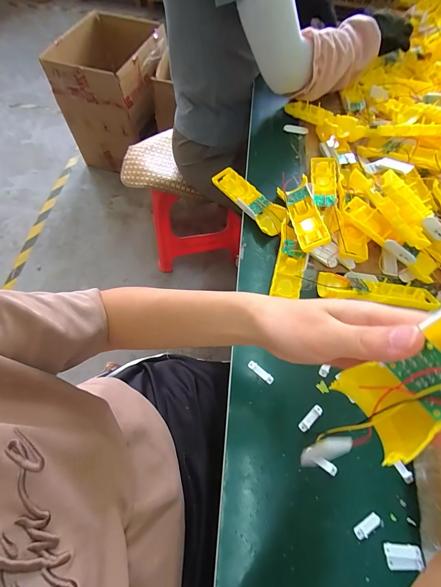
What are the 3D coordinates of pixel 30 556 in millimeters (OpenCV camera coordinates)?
(-131, 181, 192)

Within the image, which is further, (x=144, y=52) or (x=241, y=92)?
(x=144, y=52)

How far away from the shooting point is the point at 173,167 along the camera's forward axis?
936 mm

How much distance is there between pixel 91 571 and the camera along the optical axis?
0.222m

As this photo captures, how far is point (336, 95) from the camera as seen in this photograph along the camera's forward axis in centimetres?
64.7

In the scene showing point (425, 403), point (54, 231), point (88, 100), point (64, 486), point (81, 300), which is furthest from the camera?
point (54, 231)

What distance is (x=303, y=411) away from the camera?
1.174ft

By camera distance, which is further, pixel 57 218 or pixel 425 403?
pixel 57 218

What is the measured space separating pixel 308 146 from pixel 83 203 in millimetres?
1264

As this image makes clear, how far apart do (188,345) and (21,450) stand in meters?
0.156

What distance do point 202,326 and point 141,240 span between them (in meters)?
1.250

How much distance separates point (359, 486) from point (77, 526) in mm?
294

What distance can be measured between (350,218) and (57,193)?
1.536m

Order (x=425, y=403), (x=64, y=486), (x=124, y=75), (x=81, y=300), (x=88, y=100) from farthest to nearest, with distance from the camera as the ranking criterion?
1. (x=88, y=100)
2. (x=124, y=75)
3. (x=81, y=300)
4. (x=64, y=486)
5. (x=425, y=403)

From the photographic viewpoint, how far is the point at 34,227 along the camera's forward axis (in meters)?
1.333

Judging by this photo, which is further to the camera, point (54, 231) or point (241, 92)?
point (54, 231)

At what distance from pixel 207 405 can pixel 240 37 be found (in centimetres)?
70.5

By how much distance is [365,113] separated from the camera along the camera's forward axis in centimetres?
55.5

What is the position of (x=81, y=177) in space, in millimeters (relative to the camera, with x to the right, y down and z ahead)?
(-776, -647, 1557)

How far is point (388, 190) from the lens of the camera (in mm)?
392

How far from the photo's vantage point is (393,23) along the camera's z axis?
0.579 meters

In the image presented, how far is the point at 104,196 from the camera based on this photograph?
1.459 m

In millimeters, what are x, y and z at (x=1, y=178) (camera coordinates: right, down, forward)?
(-1197, -629, 1524)
